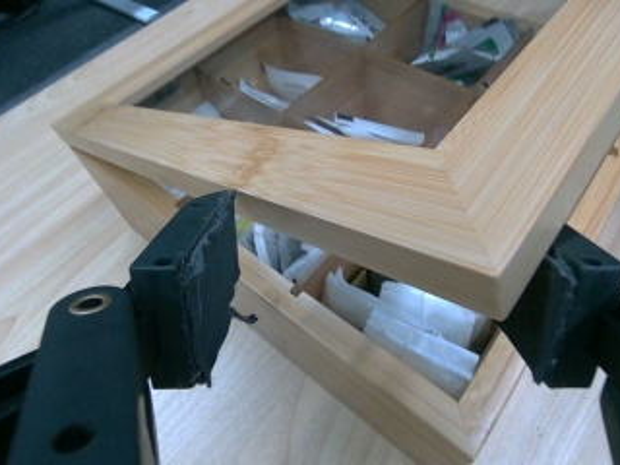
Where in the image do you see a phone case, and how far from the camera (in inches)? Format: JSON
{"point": null, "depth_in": null}
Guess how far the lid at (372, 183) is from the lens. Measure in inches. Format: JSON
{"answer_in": 3.6}
